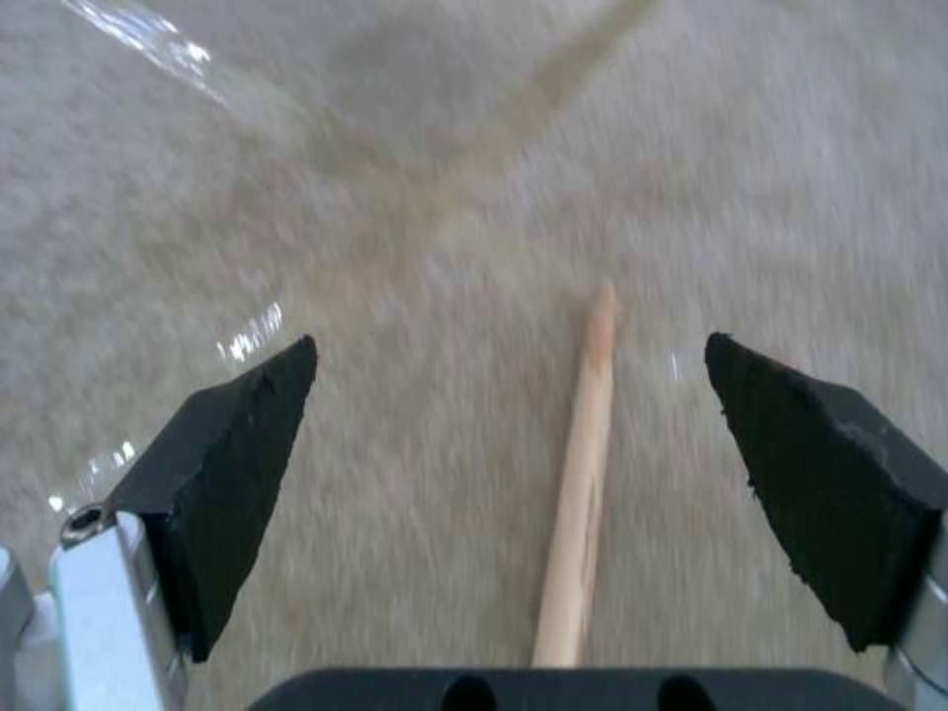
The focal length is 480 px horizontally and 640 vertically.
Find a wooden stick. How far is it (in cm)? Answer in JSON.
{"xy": [571, 569], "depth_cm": 17.0}
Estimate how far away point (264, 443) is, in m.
0.10
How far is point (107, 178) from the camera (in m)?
0.25
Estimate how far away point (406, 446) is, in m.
0.19
